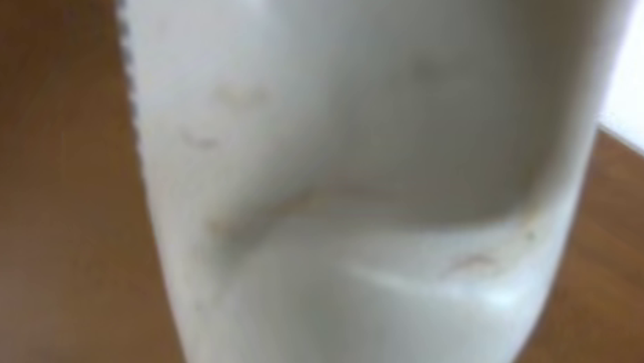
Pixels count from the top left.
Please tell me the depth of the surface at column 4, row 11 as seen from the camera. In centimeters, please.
34.9 cm.
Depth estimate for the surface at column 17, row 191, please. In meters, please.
0.307 m.
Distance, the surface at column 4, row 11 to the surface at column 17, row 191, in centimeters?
14.7 cm.
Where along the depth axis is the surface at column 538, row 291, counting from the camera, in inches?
13.4 in.
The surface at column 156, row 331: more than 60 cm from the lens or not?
No.
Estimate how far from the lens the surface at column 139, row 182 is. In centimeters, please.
32.2 cm.
